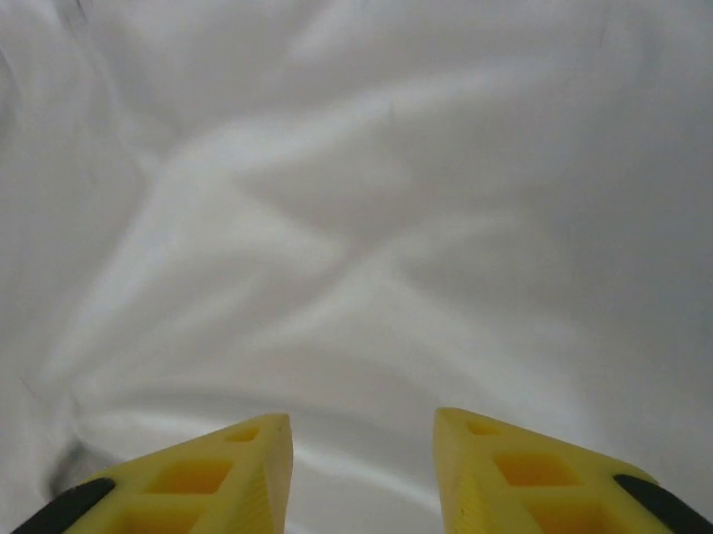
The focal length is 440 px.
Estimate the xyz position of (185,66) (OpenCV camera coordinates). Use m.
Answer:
(-0.126, -0.147, 0.316)

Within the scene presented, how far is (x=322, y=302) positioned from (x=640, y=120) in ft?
0.548

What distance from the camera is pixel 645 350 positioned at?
16.6cm

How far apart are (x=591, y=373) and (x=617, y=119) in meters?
0.109

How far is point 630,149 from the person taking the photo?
183 millimetres

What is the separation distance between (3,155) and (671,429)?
20.93 inches

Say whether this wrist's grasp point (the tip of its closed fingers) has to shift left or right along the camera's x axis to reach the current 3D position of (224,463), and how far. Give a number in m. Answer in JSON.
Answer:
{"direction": "left", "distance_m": 0.023}

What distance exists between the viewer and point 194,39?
1.041ft

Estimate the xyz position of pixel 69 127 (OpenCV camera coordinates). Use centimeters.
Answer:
(-24.3, -11.8, 36.2)

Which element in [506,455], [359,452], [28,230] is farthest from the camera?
[28,230]

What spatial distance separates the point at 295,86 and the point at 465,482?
9.91 inches

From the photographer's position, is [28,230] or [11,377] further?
[28,230]

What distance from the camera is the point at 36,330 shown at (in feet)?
1.071

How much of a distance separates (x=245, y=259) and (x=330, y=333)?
0.072 meters

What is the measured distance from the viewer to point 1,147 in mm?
404

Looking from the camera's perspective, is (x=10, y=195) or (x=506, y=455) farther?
(x=10, y=195)

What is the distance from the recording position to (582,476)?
6.3cm

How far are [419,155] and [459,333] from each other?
3.64 inches

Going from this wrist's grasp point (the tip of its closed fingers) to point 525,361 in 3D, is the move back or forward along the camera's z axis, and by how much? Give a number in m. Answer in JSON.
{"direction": "forward", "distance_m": 0.090}

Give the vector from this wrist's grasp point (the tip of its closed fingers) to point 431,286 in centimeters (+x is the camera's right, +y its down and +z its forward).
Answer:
(3.4, -2.6, 11.4)

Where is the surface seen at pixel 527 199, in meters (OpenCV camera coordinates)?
(0.077, -0.031, 0.196)

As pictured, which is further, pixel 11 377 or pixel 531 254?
pixel 11 377

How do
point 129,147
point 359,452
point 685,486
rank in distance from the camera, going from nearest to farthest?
point 685,486, point 359,452, point 129,147

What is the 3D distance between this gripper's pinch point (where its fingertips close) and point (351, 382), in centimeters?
12.2

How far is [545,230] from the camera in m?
0.191

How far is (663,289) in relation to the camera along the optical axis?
168 millimetres

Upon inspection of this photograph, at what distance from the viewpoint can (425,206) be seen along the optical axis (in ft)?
0.710
